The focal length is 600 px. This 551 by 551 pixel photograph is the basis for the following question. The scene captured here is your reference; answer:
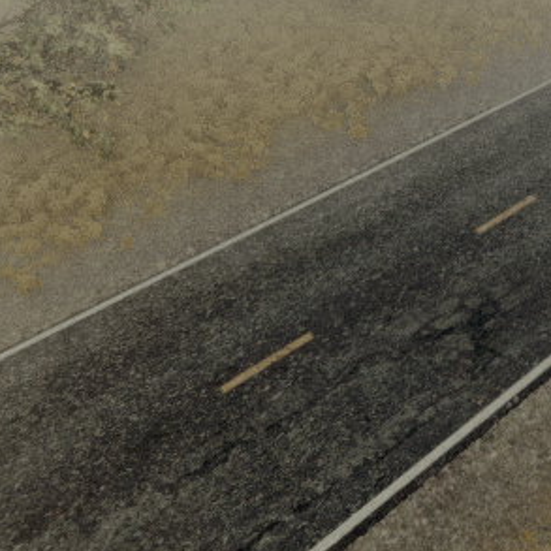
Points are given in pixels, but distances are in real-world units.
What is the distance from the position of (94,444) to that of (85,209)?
6.69m

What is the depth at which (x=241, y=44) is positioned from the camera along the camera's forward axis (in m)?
21.7

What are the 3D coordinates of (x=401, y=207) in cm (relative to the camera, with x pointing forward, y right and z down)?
(1580, 344, -185)

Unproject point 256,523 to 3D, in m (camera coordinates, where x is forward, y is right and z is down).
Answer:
(11.36, -0.23, 4.37)

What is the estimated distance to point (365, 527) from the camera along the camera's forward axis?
11187 millimetres

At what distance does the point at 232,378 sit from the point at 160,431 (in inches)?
65.6

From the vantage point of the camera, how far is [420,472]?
1158 cm

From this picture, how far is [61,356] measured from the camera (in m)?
14.1

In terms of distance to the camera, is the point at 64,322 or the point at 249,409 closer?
the point at 249,409

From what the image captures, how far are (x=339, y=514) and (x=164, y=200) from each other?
9637 millimetres

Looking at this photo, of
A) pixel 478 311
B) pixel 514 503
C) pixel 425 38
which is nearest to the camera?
pixel 514 503

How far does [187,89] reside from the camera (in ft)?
67.6

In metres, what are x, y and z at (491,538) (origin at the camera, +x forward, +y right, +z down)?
(10.83, 3.95, 4.73)

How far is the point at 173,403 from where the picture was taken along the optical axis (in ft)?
42.5

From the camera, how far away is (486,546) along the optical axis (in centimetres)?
1078

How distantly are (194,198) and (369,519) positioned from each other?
31.6 feet

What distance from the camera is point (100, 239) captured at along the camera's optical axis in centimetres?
1643

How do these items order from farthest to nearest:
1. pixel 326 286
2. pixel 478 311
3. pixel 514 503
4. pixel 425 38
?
pixel 425 38 > pixel 326 286 > pixel 478 311 > pixel 514 503

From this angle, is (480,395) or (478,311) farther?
(478,311)

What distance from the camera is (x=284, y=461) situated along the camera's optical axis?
1195cm

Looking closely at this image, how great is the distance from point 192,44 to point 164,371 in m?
13.7

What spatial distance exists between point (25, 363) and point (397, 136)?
456 inches

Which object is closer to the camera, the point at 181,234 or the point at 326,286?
the point at 326,286
